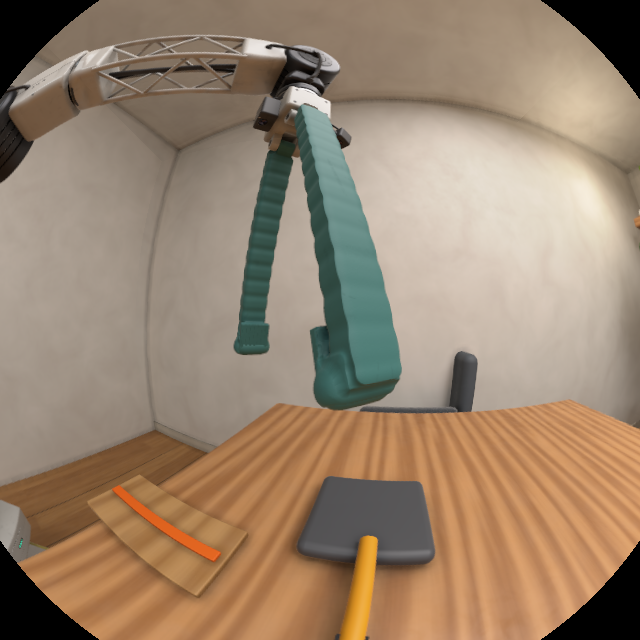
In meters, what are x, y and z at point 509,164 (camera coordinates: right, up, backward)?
(1.355, 1.112, -1.014)

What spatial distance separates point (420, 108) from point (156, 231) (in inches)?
98.30

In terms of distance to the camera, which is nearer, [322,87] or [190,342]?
[322,87]

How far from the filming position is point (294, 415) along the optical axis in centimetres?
75.7

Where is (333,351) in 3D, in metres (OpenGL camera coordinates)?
(0.007, -0.015, -0.113)

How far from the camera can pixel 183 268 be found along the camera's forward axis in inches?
62.49

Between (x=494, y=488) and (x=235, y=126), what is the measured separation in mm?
2705

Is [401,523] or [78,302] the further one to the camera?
[78,302]

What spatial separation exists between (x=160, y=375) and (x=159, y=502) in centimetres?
179.0

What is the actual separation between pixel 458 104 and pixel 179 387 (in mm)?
3248

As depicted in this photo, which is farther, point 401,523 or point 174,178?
point 174,178

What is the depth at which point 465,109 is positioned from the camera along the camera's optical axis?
106.8cm

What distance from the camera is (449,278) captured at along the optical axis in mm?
1154

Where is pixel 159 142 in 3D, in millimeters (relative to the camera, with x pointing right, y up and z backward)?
(-1574, 1740, -1437)

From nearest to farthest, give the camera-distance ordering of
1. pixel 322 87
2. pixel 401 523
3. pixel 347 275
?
pixel 347 275 < pixel 322 87 < pixel 401 523

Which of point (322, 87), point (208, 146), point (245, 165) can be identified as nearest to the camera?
point (322, 87)

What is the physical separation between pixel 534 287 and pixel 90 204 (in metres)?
3.10

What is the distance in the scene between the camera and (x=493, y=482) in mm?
303

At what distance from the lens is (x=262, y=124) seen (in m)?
0.20

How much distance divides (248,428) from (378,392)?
0.64 m

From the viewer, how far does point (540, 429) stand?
0.44 metres

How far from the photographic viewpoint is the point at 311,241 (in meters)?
1.34

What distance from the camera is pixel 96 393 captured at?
3.720 ft
